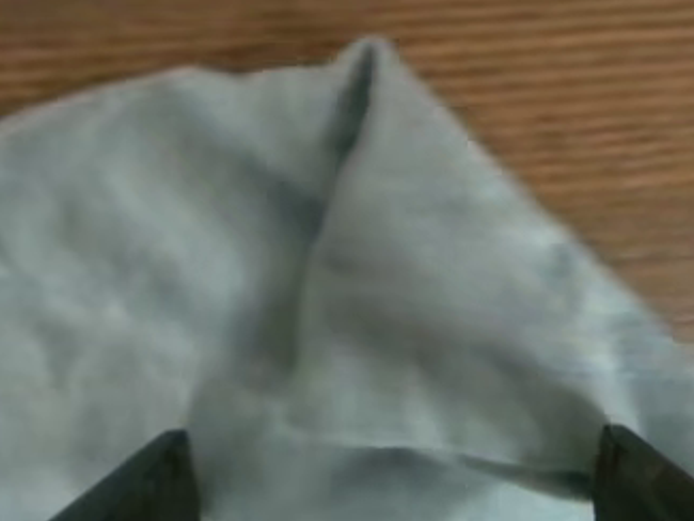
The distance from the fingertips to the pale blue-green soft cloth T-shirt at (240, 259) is 3.6 centimetres.
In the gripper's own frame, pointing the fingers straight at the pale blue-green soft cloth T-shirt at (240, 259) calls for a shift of 2.3 centimetres to the left and 2.2 centimetres up.
